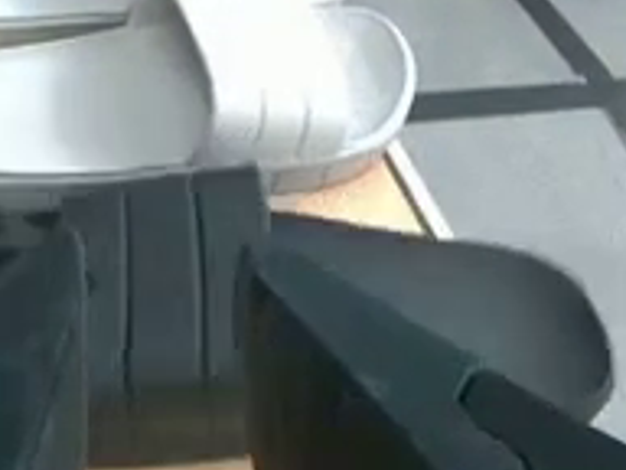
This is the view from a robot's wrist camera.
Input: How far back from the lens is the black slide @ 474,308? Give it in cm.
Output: 47.2
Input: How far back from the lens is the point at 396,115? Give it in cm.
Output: 50.7
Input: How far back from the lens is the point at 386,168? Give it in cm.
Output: 52.6
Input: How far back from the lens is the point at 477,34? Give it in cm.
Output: 224.1
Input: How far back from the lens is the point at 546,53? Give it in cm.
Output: 224.8
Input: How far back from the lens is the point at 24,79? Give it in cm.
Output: 46.3
